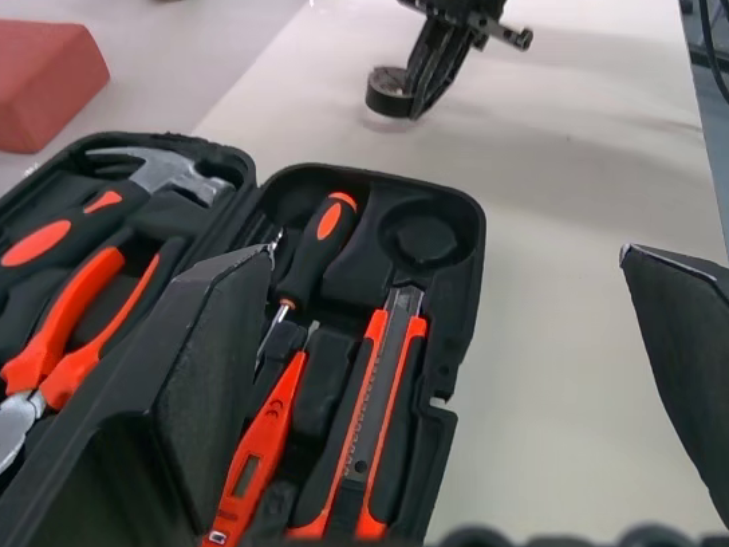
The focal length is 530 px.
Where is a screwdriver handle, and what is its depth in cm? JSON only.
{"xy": [327, 231], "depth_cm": 30.5}
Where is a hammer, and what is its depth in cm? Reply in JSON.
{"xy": [59, 244], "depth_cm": 29.3}
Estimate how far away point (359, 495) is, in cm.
21.3
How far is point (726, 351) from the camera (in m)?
0.072
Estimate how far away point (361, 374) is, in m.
0.248
